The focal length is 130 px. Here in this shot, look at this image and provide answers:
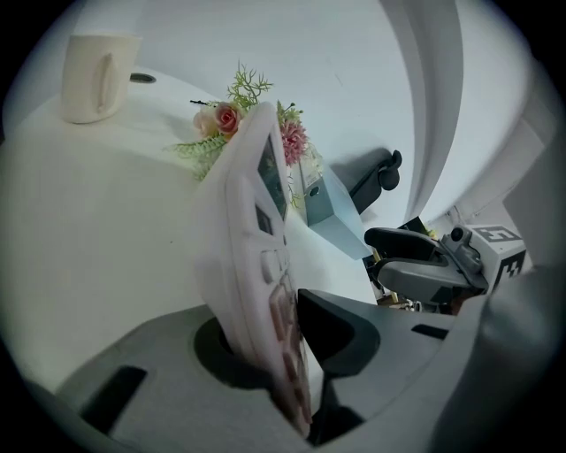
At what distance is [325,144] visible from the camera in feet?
1.730

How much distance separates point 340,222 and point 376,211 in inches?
54.67

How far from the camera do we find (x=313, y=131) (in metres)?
0.461

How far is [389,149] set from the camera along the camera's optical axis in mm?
584

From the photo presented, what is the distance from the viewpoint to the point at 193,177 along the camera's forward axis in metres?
0.121

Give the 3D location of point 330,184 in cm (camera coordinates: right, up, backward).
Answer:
(11.6, 9.9, -31.4)

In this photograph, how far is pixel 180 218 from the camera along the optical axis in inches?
3.79

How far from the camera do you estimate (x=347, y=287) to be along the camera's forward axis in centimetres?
25.9

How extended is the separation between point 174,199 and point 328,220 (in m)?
0.227

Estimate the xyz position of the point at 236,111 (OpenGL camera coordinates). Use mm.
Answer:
(-47, 114, -107)

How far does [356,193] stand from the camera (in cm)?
56.7

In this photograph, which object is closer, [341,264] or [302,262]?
[302,262]

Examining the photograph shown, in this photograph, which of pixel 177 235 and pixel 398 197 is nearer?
pixel 177 235

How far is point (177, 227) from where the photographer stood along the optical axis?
3.58 inches

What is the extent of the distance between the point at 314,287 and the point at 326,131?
0.570 meters

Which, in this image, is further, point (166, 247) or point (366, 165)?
point (366, 165)

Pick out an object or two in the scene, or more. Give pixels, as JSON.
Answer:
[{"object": "calculator", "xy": [257, 264]}]

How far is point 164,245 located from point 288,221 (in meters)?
0.167
